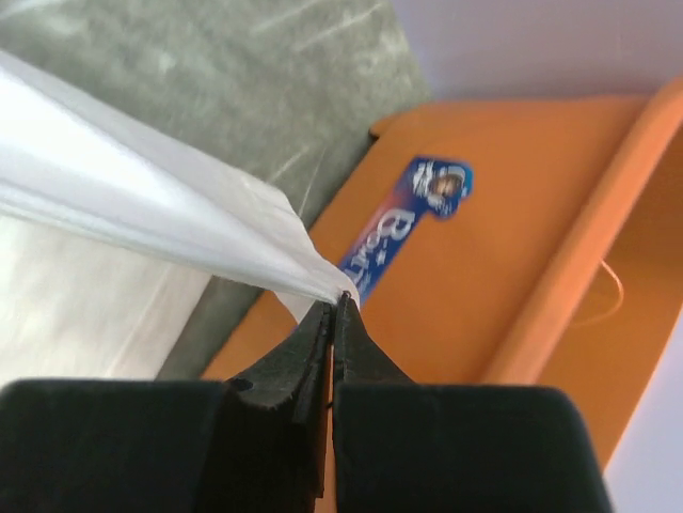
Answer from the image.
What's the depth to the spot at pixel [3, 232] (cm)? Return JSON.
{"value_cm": 16.5}
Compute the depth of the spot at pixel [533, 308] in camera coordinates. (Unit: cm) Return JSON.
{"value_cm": 13.5}
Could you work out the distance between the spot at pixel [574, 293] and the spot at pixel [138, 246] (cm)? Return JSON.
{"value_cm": 13.4}
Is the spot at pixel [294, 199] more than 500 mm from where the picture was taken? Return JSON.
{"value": false}
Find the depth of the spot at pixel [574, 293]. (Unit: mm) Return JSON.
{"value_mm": 134}
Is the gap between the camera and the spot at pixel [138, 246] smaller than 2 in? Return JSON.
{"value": false}
